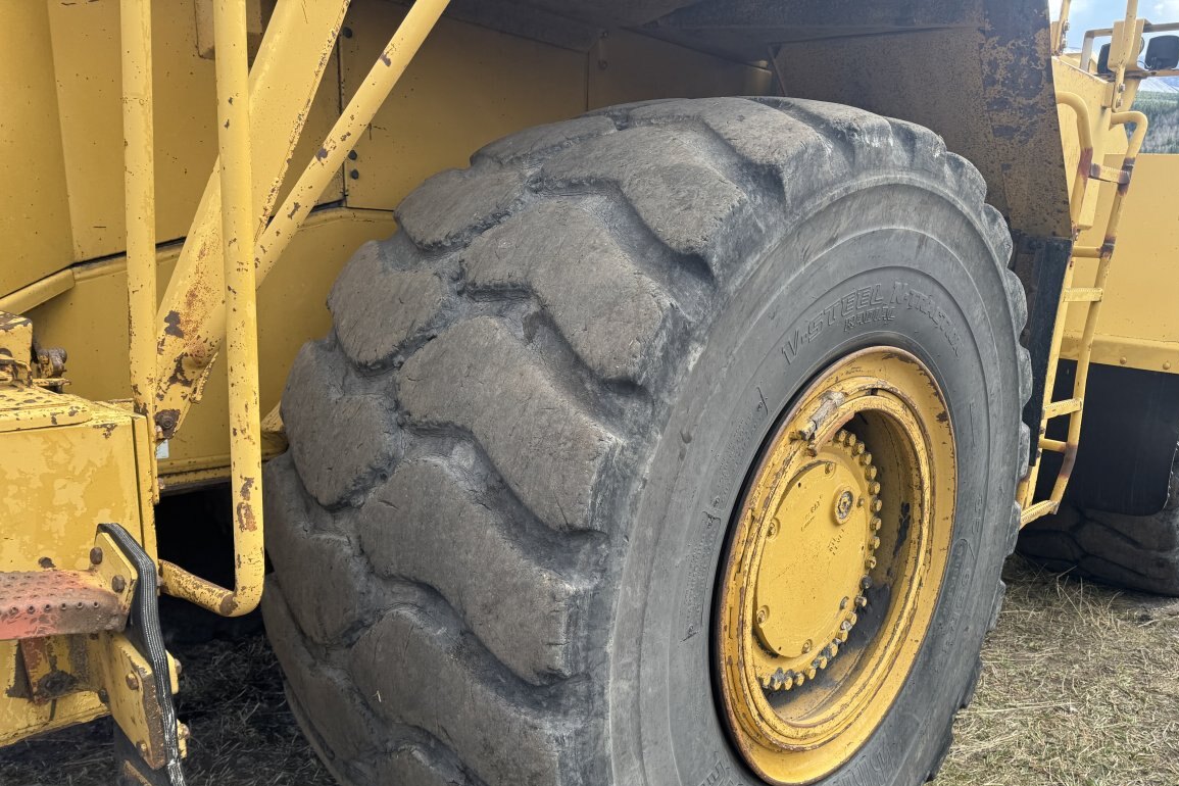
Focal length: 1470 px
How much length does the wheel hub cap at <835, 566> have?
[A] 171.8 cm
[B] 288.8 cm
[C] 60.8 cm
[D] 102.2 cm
[D]

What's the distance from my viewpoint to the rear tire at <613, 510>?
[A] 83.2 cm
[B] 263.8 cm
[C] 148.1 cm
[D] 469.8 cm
[B]

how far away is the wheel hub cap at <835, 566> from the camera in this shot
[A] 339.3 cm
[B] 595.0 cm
[A]

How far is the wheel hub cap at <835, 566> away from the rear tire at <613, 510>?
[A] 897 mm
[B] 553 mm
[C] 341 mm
[A]

